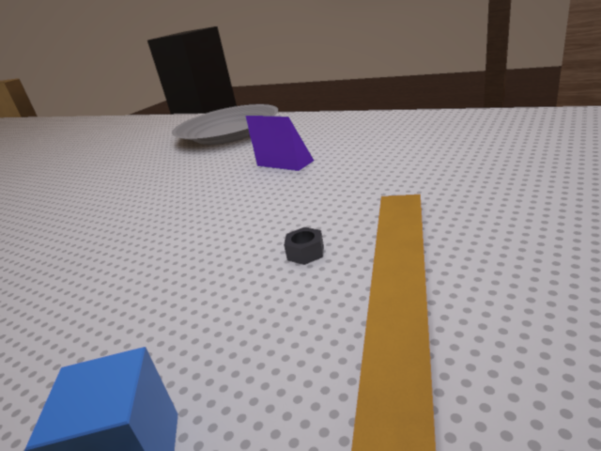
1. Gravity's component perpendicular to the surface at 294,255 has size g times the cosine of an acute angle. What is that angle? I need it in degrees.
90
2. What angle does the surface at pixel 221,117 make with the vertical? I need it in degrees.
62
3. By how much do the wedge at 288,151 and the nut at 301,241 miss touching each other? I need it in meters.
0.145
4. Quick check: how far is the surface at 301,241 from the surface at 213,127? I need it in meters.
0.402
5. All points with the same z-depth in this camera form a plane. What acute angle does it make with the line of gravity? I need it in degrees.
29
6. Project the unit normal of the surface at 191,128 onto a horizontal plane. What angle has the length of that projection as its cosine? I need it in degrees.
62
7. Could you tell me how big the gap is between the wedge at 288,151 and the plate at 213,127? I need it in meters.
0.077
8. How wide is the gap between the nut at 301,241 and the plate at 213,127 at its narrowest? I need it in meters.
0.277
